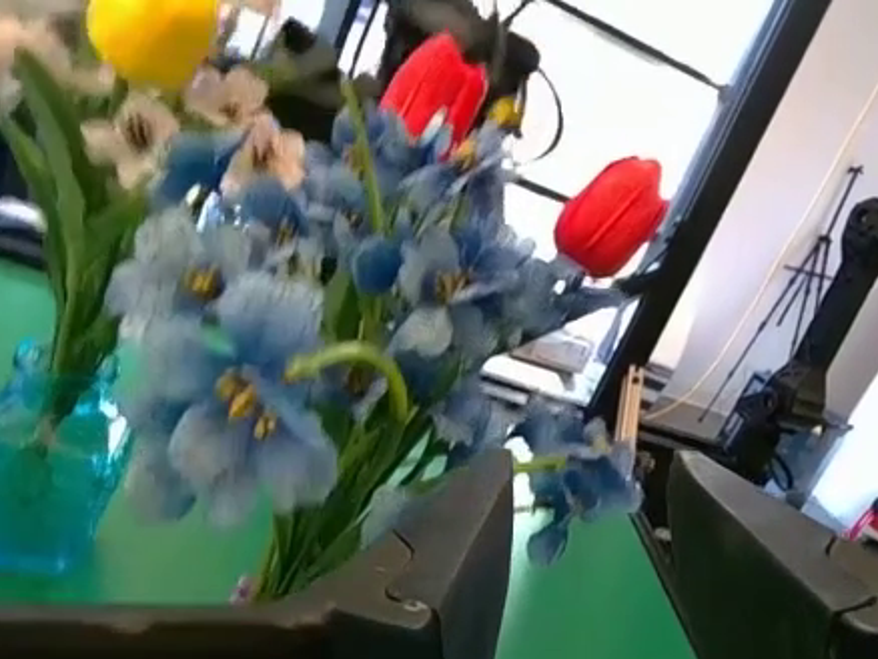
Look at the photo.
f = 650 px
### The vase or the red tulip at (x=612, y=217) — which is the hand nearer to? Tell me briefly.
The closer one is the red tulip.

